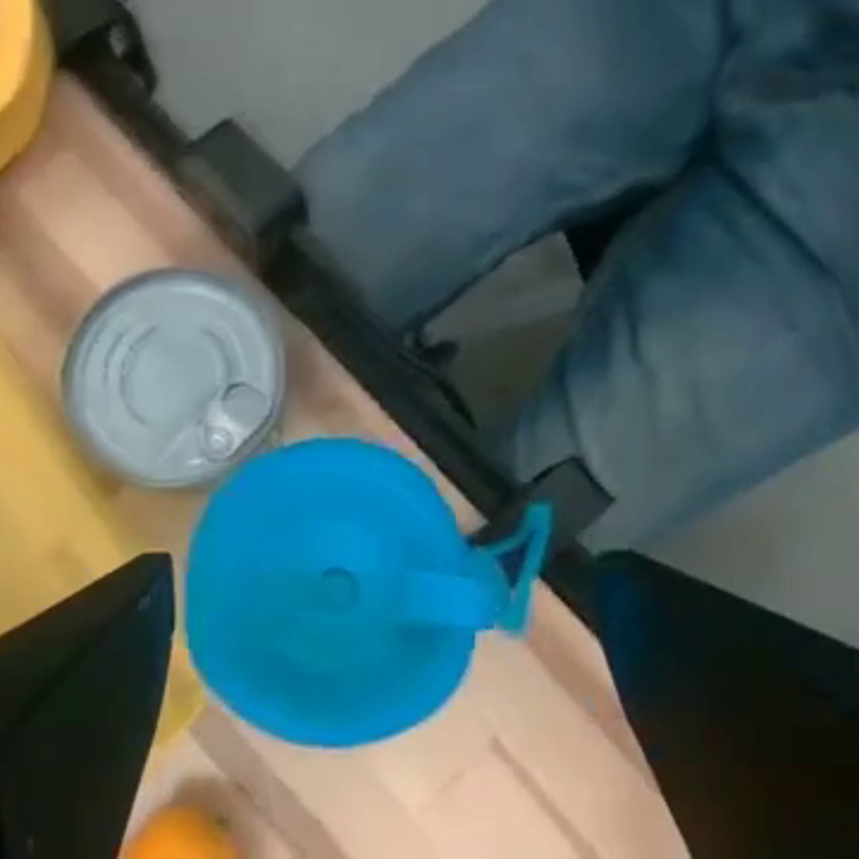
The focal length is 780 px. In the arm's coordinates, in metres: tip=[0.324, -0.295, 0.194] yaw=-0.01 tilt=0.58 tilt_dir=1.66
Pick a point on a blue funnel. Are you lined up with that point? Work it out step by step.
Blue funnel: at (328, 588)
Going straight down, the gripper lands at: (396, 577)
Gap right in the picture: about -0.011 m
Gap up in the picture: about -0.001 m
Picture right, in the arm's axes = (cos(yaw), sin(yaw)) = (cos(-0.01), sin(-0.01)) = (1.000, -0.010)
Picture up, in the arm's axes = (-sin(yaw), cos(yaw)) = (0.010, 1.000)
Move = gap right * picture right + gap up * picture up = -0.011 * (1.000, -0.010) + (-0.001) * (0.010, 1.000) = (-0.011, -0.001) m
Target = tip + move = (0.324, -0.295) + (-0.011, -0.001) = (0.313, -0.296) m
Distance to move = sqrt((-0.011)^2 + (-0.001)^2) = 0.011 m
Lined up (within 0.02 m)? 0.011 < 0.02, so yes
